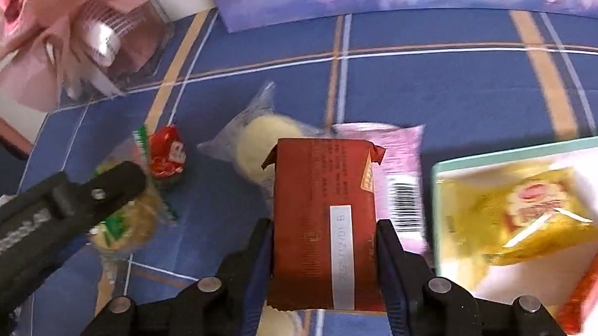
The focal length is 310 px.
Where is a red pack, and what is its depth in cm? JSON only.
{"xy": [324, 218], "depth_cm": 10.8}
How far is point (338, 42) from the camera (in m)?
0.315
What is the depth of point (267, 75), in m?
0.318
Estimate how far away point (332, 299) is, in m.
0.100
